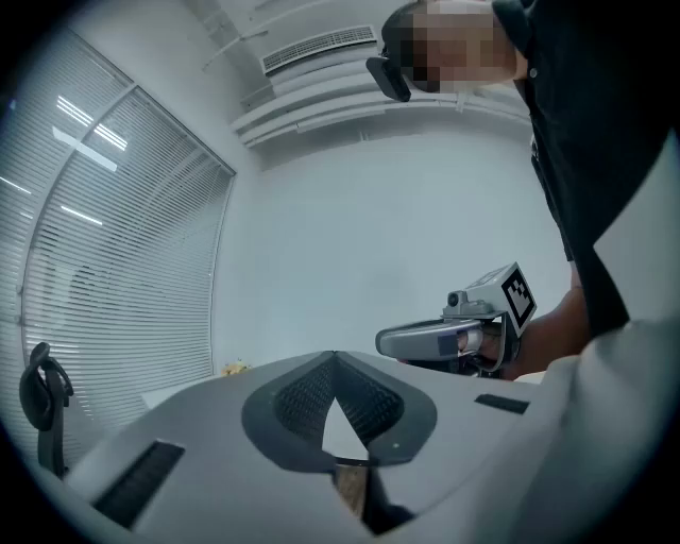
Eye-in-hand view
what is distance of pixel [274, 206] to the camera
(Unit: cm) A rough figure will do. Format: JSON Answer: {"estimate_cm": 138}
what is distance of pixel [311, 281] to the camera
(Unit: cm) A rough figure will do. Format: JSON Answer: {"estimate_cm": 117}
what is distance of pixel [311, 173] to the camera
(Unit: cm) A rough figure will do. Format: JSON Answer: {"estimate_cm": 137}
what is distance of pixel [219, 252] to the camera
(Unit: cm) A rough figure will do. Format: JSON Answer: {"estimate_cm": 107}
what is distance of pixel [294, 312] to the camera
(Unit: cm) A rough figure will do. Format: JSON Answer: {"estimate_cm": 116}
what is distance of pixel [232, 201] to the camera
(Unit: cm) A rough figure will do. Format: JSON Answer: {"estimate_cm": 120}
